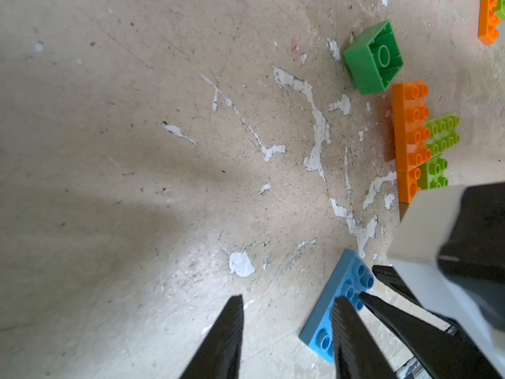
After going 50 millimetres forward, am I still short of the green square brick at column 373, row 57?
yes
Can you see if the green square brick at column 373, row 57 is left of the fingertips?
no
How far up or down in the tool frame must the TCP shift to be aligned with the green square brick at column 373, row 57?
68 millimetres up
